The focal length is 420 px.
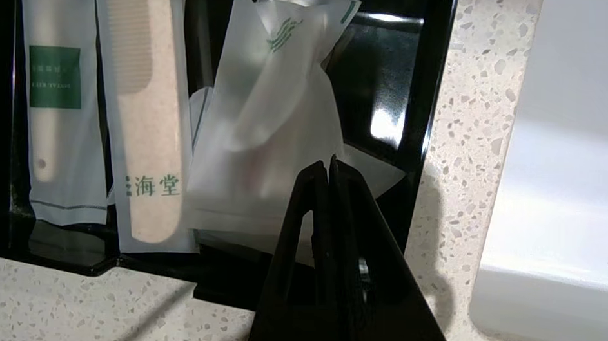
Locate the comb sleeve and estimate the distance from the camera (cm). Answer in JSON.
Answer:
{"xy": [148, 121], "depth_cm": 18.1}

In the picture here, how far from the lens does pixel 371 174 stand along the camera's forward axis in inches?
6.90

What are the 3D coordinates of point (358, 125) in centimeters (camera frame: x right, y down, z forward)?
(2.5, -2.1, 20.0)

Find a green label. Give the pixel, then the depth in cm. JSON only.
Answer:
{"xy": [55, 89], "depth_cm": 19.6}

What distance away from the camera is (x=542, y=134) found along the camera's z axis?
20.4 centimetres

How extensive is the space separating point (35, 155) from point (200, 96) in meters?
0.09

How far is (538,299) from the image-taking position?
211 mm

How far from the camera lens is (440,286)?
20.8 cm

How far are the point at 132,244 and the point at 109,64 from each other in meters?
0.08

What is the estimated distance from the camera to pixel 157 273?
182 mm

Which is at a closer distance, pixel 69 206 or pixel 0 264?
pixel 69 206

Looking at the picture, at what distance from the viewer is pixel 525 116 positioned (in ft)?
0.67

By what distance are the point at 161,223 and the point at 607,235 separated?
0.702 ft

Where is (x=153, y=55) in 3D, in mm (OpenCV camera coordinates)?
(-64, -49, 180)

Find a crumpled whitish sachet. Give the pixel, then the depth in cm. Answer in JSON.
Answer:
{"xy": [267, 140], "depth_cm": 16.3}

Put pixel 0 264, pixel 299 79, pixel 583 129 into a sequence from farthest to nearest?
1. pixel 0 264
2. pixel 583 129
3. pixel 299 79

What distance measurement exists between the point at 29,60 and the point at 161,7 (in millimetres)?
73

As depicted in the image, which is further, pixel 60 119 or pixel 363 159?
pixel 60 119

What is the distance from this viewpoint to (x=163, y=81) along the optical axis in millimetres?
180

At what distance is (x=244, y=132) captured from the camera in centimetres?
16.7
